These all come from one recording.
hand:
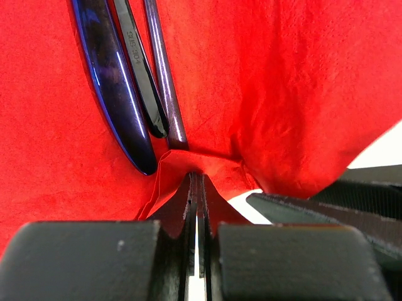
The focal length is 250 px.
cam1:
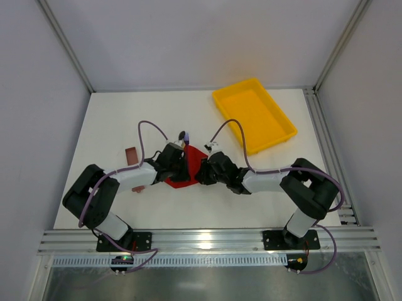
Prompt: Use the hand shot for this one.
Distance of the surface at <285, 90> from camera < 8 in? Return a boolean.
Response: True

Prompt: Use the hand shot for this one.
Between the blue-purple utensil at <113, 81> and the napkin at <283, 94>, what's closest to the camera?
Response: The blue-purple utensil.

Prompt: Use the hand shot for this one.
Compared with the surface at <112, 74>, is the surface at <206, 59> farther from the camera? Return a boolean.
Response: True

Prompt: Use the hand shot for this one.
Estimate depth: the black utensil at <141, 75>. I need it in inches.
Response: 4.5 in.

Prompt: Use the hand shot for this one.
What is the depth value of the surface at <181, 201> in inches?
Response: 4.0 in.

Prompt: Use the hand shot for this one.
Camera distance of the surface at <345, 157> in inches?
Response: 4.7 in.

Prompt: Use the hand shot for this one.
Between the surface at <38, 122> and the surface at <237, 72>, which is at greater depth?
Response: The surface at <237, 72>.

